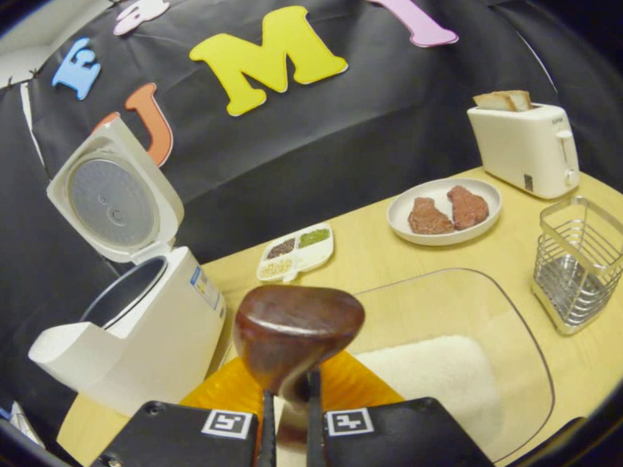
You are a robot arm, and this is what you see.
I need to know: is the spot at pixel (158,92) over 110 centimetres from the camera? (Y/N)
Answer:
N.
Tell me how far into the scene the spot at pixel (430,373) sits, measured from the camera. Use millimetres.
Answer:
Approx. 188 millimetres.
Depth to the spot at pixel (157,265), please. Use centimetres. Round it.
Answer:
Approx. 35 centimetres.
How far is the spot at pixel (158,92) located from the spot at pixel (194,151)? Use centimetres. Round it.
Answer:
Approx. 25 centimetres.
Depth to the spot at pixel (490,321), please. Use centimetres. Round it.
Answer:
Approx. 20 centimetres.
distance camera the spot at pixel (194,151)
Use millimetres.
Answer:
Approx. 641 millimetres.
